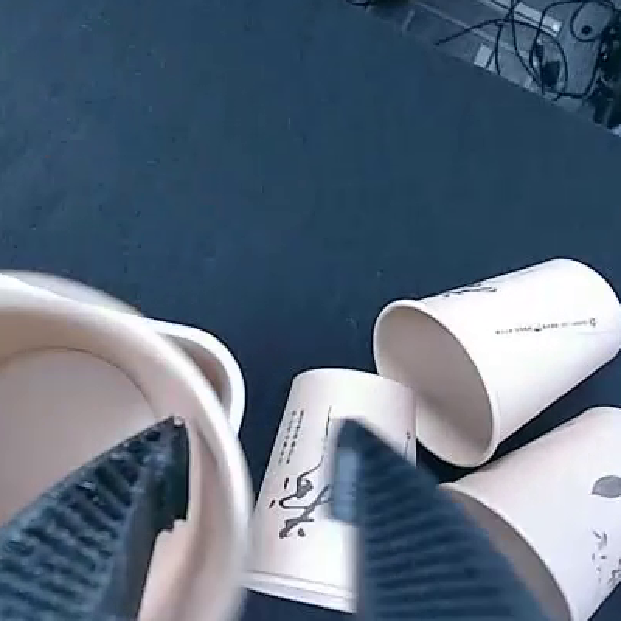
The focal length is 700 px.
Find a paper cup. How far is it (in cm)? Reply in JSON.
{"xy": [486, 351], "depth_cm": 26.4}
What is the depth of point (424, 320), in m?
0.298
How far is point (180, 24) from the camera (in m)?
0.356
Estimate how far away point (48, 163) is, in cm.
33.5
